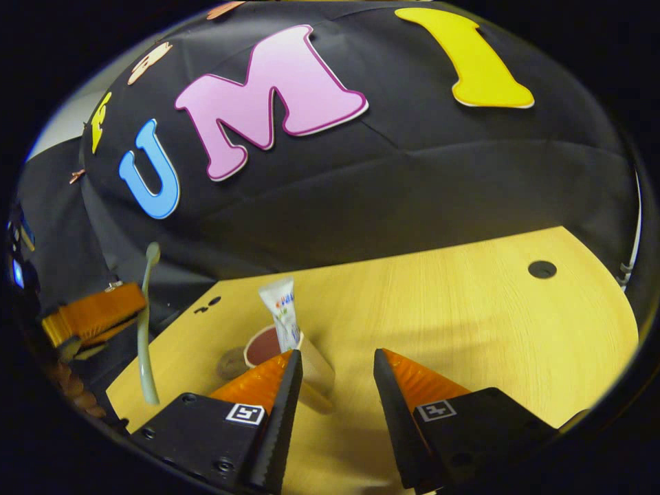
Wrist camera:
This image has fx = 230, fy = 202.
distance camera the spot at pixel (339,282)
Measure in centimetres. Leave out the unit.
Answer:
45.3
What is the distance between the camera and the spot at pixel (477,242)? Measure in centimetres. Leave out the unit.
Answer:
36.6
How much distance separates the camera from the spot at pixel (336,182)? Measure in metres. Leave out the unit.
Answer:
0.380
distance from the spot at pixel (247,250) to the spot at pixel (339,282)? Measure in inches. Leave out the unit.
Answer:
11.2
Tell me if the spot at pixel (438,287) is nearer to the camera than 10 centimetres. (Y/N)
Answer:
N.
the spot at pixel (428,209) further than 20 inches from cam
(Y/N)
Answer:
N.
